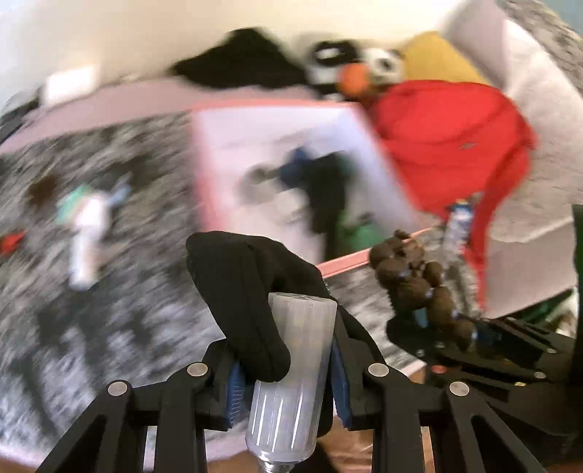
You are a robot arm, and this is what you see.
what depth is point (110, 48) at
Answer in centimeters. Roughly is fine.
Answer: 42cm from the camera.
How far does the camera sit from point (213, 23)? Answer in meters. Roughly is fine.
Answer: Its depth is about 0.48m.
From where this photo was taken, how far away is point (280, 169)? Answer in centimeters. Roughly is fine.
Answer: Estimated at 47cm.
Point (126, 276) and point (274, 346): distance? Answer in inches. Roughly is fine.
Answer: 14in
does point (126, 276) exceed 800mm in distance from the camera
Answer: No.
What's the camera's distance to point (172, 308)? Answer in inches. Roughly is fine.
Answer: Point (172, 308) sits about 14in away.
